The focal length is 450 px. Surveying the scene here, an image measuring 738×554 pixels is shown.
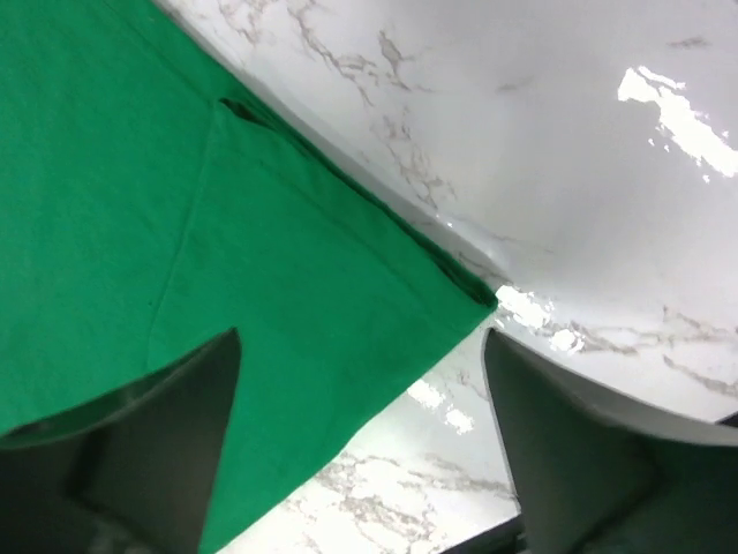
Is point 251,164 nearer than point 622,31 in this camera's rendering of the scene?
No

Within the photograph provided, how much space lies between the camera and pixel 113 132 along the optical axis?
20.1 centimetres

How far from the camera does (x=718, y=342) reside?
0.149 m

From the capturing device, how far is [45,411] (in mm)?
346

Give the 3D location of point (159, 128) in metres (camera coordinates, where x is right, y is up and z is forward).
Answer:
(-0.088, 0.064, 0.191)

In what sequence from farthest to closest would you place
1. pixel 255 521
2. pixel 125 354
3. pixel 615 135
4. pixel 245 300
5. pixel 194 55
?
pixel 255 521 > pixel 125 354 > pixel 245 300 > pixel 194 55 > pixel 615 135

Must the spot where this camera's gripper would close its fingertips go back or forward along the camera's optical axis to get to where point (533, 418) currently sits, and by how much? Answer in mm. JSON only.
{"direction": "back", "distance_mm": 44}

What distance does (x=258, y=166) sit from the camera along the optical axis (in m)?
0.179

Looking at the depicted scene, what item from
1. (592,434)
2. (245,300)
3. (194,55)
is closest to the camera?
(592,434)

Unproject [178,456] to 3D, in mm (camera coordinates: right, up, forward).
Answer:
(-42, -39, 99)

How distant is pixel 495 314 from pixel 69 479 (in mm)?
145

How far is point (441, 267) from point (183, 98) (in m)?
0.123

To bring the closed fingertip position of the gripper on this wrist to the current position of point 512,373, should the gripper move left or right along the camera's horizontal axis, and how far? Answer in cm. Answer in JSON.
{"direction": "right", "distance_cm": 4.1}

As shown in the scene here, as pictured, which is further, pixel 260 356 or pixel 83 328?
pixel 83 328

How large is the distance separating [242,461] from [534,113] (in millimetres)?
251

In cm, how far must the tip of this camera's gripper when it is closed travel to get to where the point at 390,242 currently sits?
4.4

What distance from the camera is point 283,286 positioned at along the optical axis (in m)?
0.204

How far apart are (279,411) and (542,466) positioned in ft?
0.560

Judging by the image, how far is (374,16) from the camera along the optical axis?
14.3cm

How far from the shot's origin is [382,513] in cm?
25.6

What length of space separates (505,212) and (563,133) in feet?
0.101

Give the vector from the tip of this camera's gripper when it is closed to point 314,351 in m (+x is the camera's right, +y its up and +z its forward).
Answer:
(-0.023, -0.014, 0.066)

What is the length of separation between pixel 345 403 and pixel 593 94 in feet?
0.548

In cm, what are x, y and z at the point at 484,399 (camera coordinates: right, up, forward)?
(5.1, -5.3, 19.4)

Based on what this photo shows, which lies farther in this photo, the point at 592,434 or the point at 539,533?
the point at 539,533

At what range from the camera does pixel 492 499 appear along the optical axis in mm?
220

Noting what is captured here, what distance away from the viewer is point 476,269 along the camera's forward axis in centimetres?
16.9
